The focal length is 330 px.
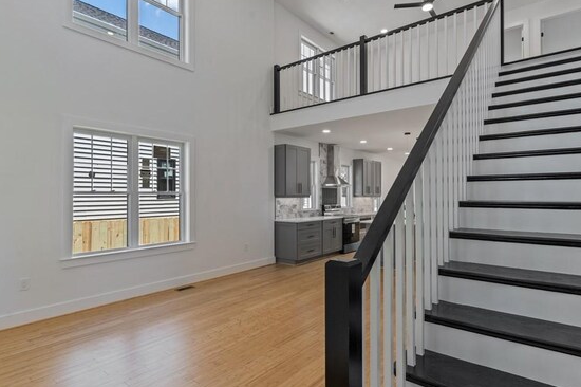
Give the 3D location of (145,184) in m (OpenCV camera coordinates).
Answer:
(-2.00, -0.13, 4.63)

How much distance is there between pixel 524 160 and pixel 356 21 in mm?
6291

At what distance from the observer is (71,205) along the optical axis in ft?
12.7

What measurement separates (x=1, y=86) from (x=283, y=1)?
513cm

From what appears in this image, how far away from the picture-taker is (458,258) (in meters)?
2.06

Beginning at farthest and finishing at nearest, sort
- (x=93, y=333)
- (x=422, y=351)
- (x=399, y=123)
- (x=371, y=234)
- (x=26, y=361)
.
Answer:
(x=399, y=123), (x=93, y=333), (x=26, y=361), (x=422, y=351), (x=371, y=234)

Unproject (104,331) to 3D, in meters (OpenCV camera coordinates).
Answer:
(-1.82, 1.35, 3.32)

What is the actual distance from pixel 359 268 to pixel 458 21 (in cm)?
880

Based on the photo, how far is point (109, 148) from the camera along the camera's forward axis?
4242 millimetres

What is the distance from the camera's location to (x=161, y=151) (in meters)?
4.79

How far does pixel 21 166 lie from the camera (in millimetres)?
3513

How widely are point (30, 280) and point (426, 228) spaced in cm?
401

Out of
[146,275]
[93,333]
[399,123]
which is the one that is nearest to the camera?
[93,333]

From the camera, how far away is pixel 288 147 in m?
6.54

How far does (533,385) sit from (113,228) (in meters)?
4.43

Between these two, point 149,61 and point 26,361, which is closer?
point 26,361

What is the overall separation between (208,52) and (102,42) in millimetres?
1623

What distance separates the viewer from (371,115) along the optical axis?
17.3ft

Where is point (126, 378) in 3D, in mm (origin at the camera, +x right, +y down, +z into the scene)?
(-1196, 1345, 2480)

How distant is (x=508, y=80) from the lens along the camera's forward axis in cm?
358

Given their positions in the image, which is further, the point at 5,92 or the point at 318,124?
the point at 318,124

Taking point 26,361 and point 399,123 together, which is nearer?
point 26,361

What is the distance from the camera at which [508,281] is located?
5.50ft
